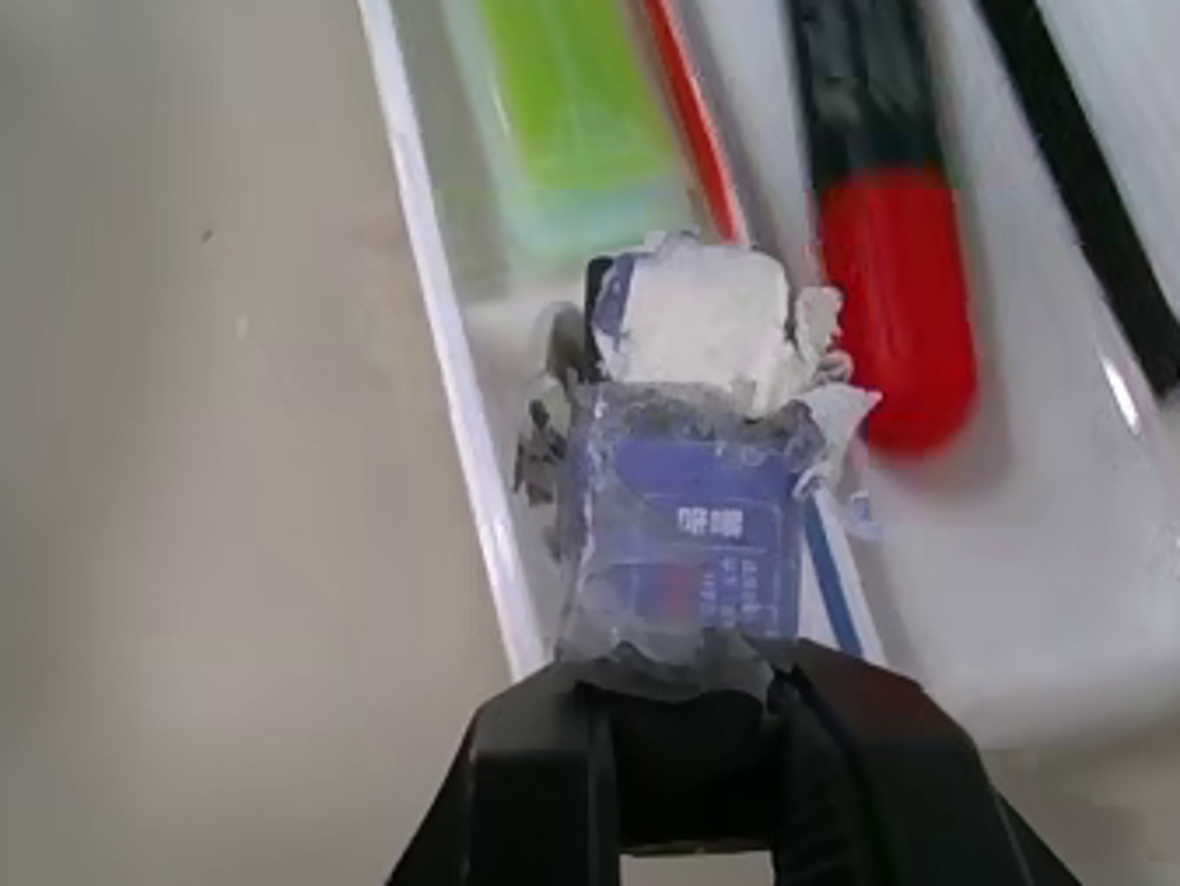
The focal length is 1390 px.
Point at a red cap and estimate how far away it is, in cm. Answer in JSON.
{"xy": [887, 320], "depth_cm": 16.9}
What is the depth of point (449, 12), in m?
0.193
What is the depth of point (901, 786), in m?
0.075
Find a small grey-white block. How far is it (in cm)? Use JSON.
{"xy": [684, 478], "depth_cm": 9.7}
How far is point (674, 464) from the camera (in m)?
0.097
